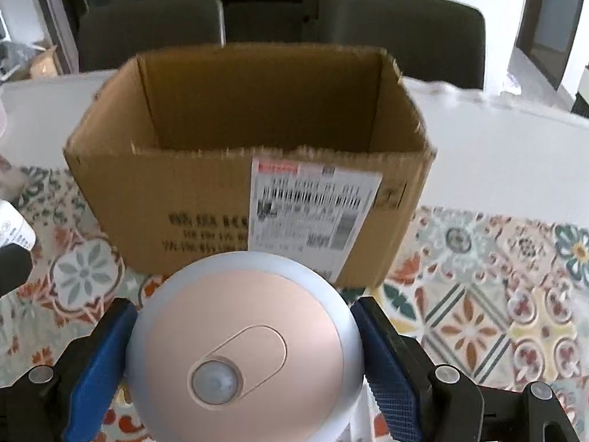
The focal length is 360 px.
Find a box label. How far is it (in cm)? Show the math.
Pixel: (306, 214)
Edges: (249, 212), (360, 228)
Apparent size = √((360 - 249)² + (228 - 212)²) = 112 px
True size ≈ 7.4 cm
Distance from the camera = focal length × true size / apparent size = 360 × 7.4 / 112 = 23.8 cm
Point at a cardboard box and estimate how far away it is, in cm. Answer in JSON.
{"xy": [162, 157], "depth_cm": 20.2}
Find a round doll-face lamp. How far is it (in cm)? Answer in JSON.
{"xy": [245, 355], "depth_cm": 8.6}
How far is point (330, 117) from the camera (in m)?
0.329
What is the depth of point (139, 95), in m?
0.323
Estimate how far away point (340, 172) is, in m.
0.192
